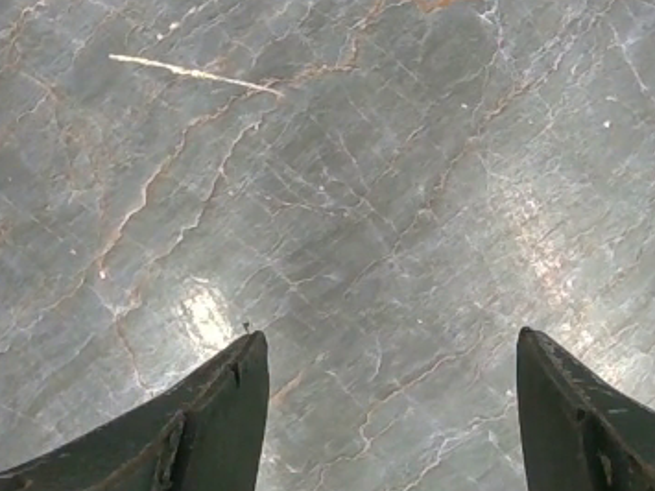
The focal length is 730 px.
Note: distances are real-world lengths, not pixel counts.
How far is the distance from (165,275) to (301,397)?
0.075 metres

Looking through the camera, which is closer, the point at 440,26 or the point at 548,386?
the point at 548,386

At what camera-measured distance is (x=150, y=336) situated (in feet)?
0.989

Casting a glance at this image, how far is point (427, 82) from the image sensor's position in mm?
300

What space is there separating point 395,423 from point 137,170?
0.487 ft

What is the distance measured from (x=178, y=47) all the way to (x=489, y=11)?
0.423ft

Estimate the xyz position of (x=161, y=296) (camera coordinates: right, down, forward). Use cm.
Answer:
(-6.7, 2.1, 30.1)

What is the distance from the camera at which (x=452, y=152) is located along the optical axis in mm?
301

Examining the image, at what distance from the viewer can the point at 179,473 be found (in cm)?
9.1

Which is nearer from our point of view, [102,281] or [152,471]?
[152,471]

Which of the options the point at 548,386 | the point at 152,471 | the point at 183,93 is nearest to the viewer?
the point at 152,471

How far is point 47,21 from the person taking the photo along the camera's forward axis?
0.297m

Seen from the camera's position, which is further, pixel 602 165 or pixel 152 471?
pixel 602 165

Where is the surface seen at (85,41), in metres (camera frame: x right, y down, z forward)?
(-0.095, -0.081, 0.297)

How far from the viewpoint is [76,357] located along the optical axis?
0.301 meters

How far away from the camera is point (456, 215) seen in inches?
11.89

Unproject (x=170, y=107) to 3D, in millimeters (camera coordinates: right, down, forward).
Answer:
(-62, -55, 299)

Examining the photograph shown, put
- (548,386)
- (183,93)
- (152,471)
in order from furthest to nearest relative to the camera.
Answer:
(183,93) > (548,386) > (152,471)

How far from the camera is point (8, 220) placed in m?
0.299

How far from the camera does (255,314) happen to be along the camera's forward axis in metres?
0.302

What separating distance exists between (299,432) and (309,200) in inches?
3.82

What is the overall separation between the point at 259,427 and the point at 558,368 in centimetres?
5.9

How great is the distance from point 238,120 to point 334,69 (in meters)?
0.044
